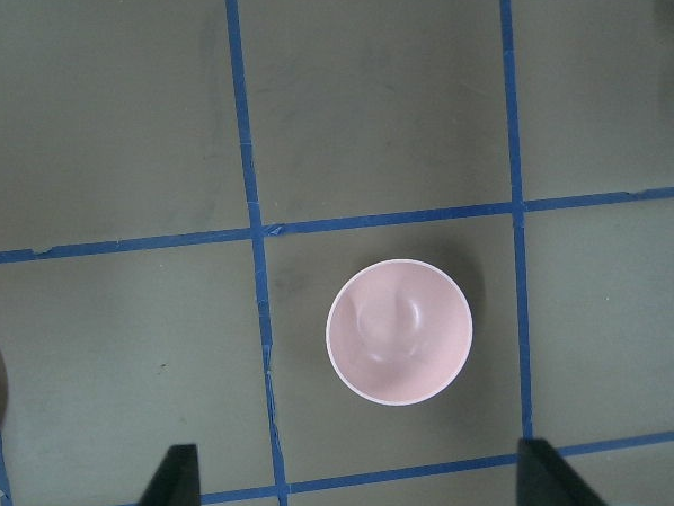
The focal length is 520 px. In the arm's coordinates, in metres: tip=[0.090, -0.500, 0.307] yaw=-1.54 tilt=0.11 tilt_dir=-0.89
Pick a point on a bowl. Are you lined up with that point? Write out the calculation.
Bowl: pixel (399, 326)
Spot straight below the gripper: (302, 318)
Offset right in the picture: about 0.087 m
Offset up in the picture: about -0.009 m
Picture right, in the arm's axes = (cos(yaw), sin(yaw)) = (cos(-1.54), sin(-1.54)) = (0.031, -1.000)
Picture up, in the arm's axes = (-sin(yaw), cos(yaw)) = (1.000, 0.031)
Move = offset right * picture right + offset up * picture up = 0.087 * (0.031, -1.000) + (-0.009) * (1.000, 0.031) = (-0.006, -0.087) m
Target = tip + move = (0.090, -0.500) + (-0.006, -0.087) = (0.084, -0.587) m
Distance to move = sqrt((-0.006)^2 + (-0.087)^2) = 0.087 m
Lined up (within 0.02 m)? 0.087 >= 0.02, so no
